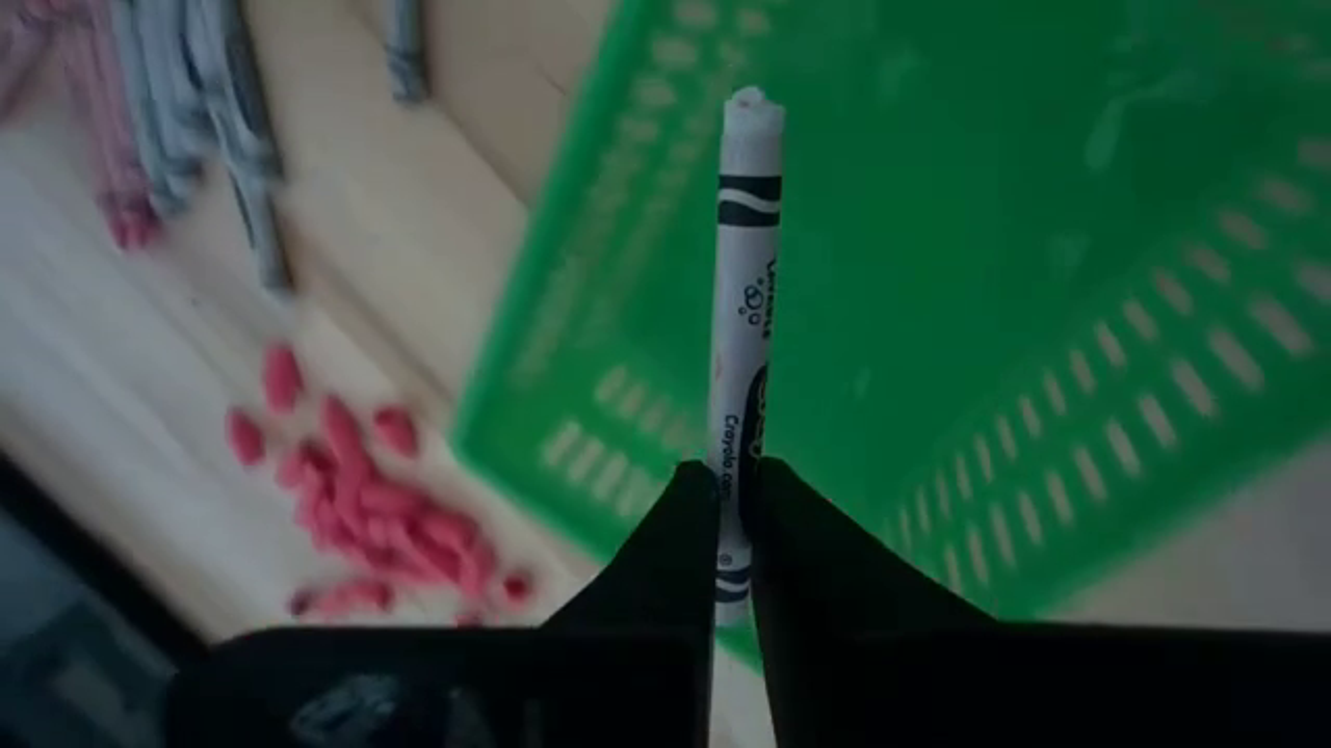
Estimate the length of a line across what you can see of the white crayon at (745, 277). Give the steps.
Actual size ≈ 7.6 cm
Edges: (731, 629), (753, 87)
Size in the image = √((753 − 731)² + (629 − 87)²) = 542 px
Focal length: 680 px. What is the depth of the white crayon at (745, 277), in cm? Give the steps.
Depth = focal length × actual size / size in the image = 680 × 7.6 / 542 = 9.5 cm
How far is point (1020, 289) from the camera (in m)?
0.147
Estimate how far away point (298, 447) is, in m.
0.266
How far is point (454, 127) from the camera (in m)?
0.183
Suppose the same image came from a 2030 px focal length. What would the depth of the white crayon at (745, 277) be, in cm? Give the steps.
Depth = focal length × actual size / size in the image = 2030 × 7.6 / 542 = 28.5 cm
